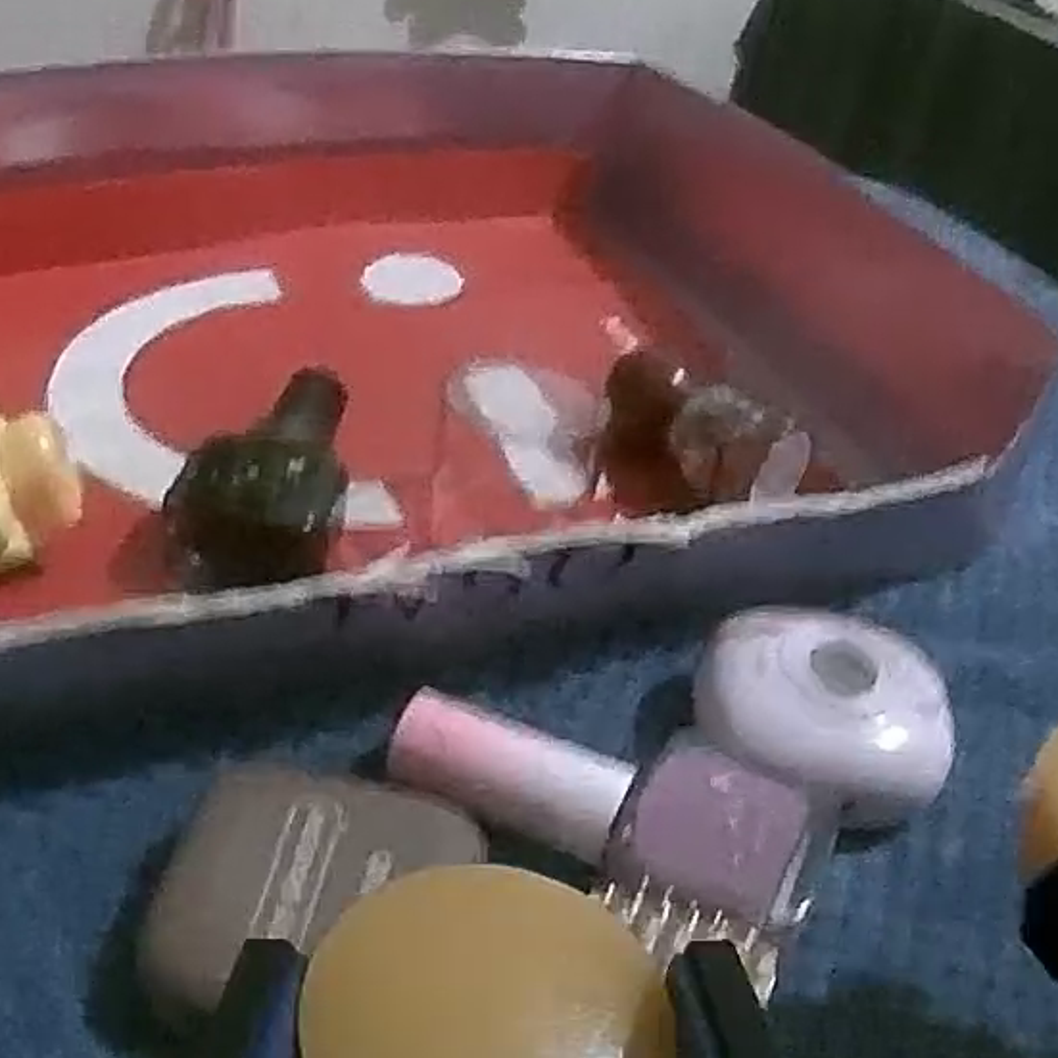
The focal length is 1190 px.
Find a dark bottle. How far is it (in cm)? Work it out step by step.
Position in the image: (252, 509)
Edge pixels: (177, 477), (346, 477)
Size in the image = 346 − 177 = 169 px
Actual size ≈ 3.5 cm
Distance from the camera = focal length × actual size / size in the image = 1190 × 3.5 / 169 = 24.6 cm
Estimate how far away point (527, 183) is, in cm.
39.3
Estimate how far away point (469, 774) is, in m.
0.20
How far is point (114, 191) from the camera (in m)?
0.34
